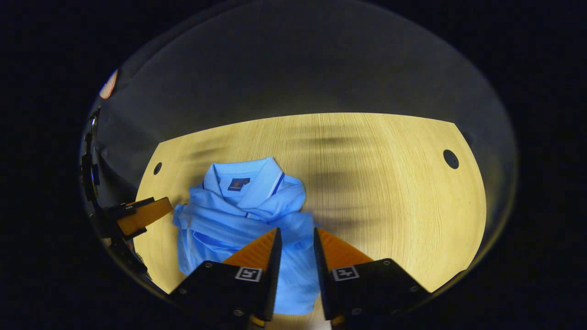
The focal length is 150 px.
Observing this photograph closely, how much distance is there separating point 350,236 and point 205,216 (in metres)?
0.246

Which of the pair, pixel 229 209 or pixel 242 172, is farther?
pixel 242 172

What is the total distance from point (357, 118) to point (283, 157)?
215 mm

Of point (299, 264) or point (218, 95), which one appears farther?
point (218, 95)

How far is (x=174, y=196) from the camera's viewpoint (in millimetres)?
291

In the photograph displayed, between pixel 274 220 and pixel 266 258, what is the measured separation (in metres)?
0.124

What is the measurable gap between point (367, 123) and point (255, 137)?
278mm

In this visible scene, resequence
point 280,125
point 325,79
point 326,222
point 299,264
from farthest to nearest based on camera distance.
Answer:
point 280,125, point 325,79, point 326,222, point 299,264

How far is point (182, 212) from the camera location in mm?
230

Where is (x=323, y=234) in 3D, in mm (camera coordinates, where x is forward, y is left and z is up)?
(130, -29, -74)

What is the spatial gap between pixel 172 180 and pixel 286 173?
0.359 metres

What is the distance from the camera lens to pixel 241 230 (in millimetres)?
205

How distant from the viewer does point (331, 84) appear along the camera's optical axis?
0.839 ft

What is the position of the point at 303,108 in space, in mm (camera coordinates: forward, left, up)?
(339, -23, 169)

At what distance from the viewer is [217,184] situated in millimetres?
278

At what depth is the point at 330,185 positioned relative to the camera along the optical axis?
0.241 meters

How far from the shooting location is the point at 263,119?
38.1 centimetres

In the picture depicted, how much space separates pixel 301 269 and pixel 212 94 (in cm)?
43.7

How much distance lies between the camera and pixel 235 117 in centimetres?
36.4

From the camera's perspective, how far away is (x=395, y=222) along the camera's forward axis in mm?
180

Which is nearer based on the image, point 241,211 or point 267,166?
point 241,211

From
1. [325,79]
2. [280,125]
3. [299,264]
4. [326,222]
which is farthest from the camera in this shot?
[280,125]

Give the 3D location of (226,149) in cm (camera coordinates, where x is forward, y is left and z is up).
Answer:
(34.4, 17.3, 5.5)
